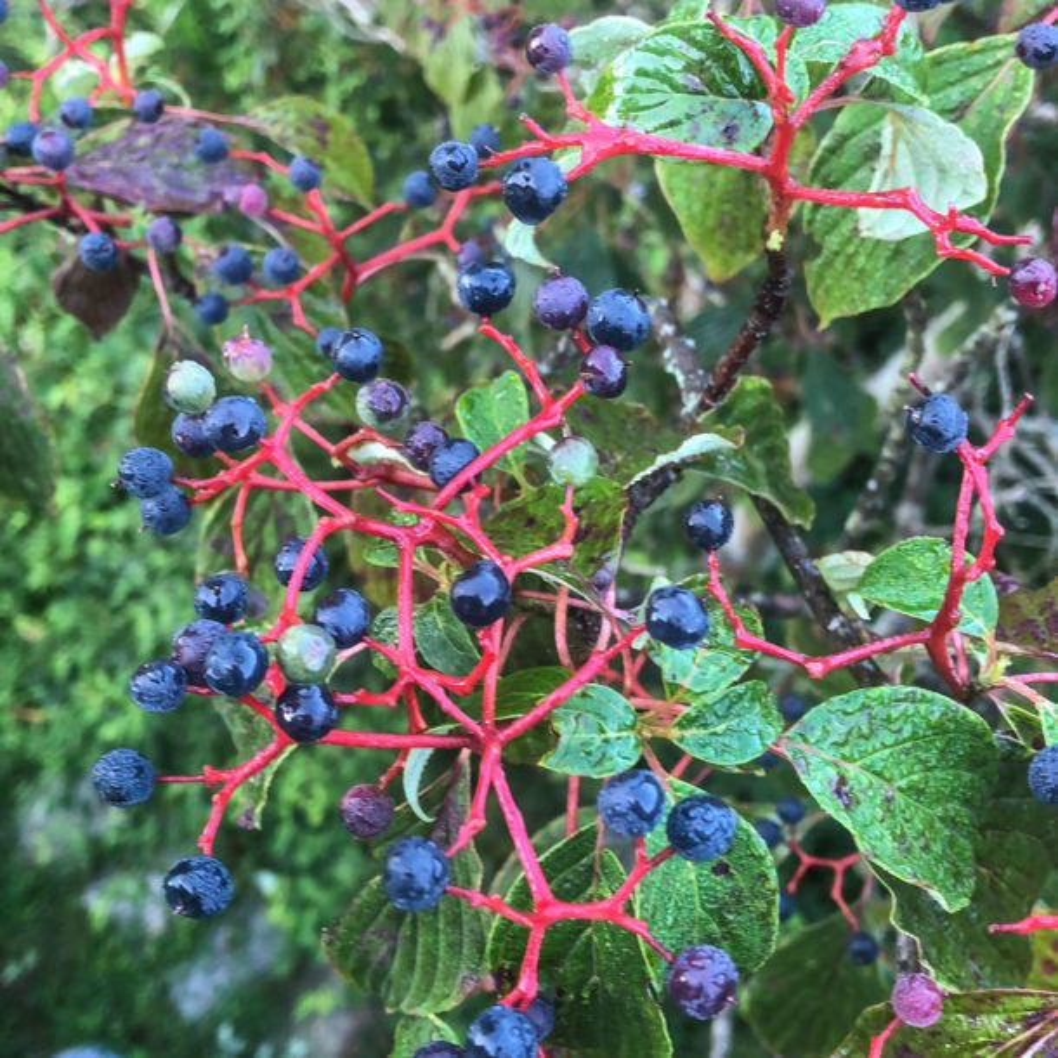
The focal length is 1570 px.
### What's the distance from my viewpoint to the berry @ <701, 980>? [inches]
The camera is 6.2 in from the berry @ <701, 980>.

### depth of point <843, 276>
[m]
The camera is 0.225 m from point <843, 276>.

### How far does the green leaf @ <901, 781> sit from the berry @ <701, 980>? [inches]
Somewhere around 1.4 in.

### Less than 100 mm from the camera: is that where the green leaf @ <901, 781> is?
no

